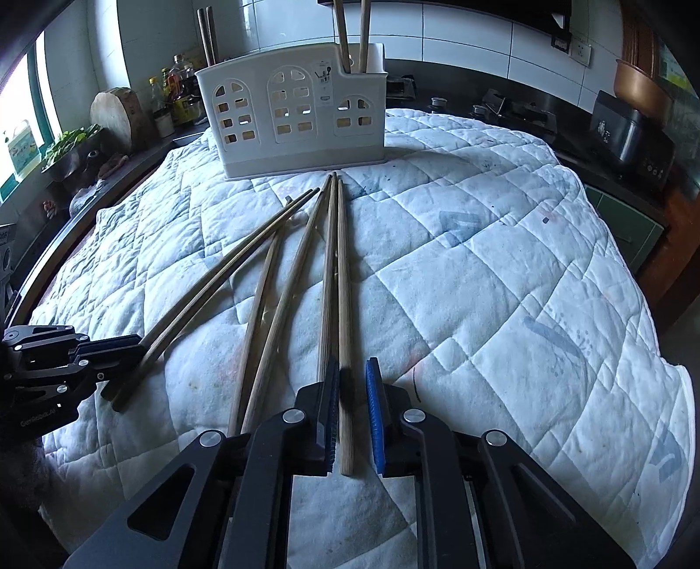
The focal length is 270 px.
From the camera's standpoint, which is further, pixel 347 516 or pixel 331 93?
pixel 331 93

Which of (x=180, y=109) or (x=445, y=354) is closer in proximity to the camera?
(x=445, y=354)

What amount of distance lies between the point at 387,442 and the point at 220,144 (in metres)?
0.316

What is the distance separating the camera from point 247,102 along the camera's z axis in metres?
0.205

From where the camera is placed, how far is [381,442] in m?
0.072

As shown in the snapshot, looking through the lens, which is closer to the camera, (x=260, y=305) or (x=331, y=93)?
(x=260, y=305)

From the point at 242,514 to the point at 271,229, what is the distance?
0.195m

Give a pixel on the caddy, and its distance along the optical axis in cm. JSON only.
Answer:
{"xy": [297, 114], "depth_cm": 22.3}

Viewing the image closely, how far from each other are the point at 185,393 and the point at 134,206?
338mm

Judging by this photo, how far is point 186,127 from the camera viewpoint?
2.198 ft

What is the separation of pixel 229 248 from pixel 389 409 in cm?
18.0

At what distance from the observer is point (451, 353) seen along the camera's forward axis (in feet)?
0.460

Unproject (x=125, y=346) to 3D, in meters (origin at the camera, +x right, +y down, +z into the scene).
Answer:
(-0.144, 0.031, 0.128)

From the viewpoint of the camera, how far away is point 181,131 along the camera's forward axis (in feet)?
2.119

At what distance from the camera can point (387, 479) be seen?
10.2cm

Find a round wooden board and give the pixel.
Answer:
[116, 114]

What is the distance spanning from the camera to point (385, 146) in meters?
0.311

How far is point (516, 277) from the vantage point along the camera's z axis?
170 millimetres

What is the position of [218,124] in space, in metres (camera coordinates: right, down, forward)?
(-0.140, -0.188, 0.221)
